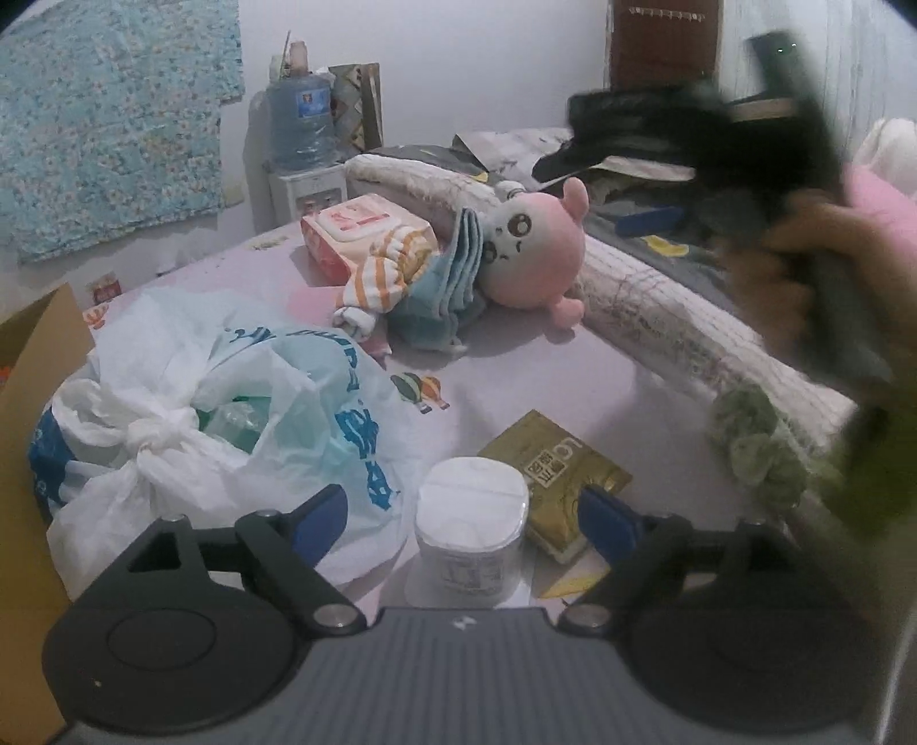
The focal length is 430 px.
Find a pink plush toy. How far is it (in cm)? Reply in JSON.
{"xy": [533, 236], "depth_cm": 29.6}
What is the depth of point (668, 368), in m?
0.293
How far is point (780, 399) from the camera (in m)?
0.241
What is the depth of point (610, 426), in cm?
25.9
